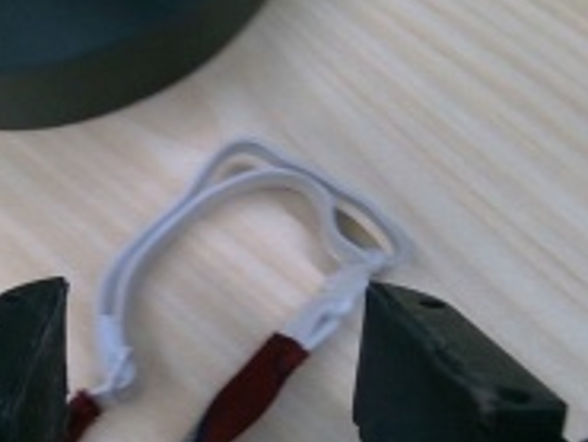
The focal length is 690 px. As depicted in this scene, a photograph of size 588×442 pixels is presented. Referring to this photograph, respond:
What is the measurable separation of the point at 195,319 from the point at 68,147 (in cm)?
5.3

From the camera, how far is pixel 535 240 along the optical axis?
0.577 feet

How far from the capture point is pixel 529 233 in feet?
0.58

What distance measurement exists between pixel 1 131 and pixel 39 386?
0.11 meters

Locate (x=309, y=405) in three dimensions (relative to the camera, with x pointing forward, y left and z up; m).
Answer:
(0.157, -0.003, -0.041)

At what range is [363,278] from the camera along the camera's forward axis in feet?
0.54

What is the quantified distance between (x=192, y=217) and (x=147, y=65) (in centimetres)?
3.6

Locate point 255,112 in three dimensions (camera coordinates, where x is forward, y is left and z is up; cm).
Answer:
(17.6, 1.0, 2.7)

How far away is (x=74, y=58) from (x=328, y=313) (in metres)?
0.08

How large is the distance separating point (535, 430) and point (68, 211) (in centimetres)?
12.0

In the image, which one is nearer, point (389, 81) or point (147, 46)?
point (147, 46)

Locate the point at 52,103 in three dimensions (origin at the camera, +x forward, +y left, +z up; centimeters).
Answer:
(15.5, 5.5, 2.8)

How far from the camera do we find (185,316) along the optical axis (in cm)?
15.8

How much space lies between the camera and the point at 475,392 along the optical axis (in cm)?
7.6

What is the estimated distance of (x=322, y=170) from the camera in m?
0.17

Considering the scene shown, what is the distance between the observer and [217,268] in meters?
0.16

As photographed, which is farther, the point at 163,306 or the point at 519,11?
the point at 519,11

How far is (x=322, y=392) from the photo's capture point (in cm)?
15.8

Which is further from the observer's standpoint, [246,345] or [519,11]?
[519,11]

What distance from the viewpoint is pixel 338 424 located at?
156 mm

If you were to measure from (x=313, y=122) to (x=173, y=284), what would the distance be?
0.174 feet
